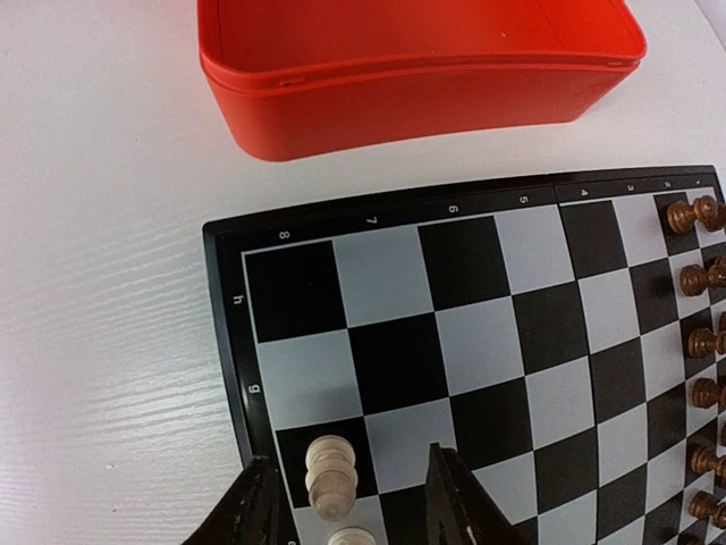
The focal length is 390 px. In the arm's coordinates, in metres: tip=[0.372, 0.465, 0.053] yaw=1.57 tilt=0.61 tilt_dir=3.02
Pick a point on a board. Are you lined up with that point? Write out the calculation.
Board: at (477, 329)
Spot straight below the gripper: (348, 457)
Gap right in the image ≈ 0.049 m
Gap up in the image ≈ 0.037 m
Image right, in the arm's axes = (cos(yaw), sin(yaw)) = (cos(1.57), sin(1.57)) = (0.001, 1.000)
Image up, in the arm's axes = (-sin(yaw), cos(yaw)) = (-1.000, 0.001)
Move = gap right × image right + gap up × image up = 0.049 × (0.001, 1.000) + 0.037 × (-1.000, 0.001) = (-0.037, 0.049) m
New position = tip + move = (0.372, 0.465) + (-0.037, 0.049) = (0.335, 0.514) m
Distance to move = √((-0.037)² + 0.049²) = 0.061 m
Lined up (within 0.02 m)? 0.061 ≥ 0.02, so no
